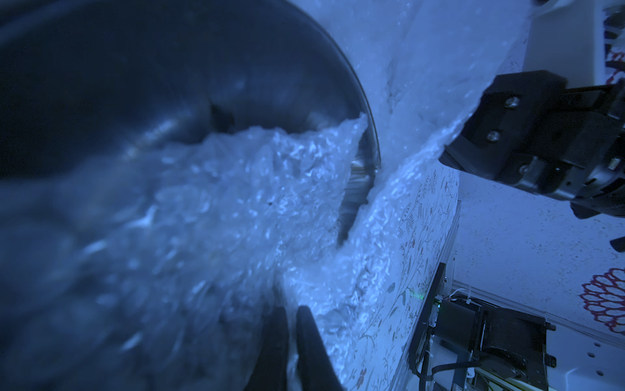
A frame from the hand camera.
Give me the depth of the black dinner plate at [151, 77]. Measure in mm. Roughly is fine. 55 mm
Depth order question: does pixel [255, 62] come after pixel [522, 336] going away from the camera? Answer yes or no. no
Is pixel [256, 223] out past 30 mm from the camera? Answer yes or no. yes
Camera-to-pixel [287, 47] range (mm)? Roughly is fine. 76 mm
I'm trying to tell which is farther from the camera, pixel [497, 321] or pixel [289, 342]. pixel [497, 321]
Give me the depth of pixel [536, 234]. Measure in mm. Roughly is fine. 492 mm
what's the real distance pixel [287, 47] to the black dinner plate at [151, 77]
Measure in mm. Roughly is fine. 44 mm
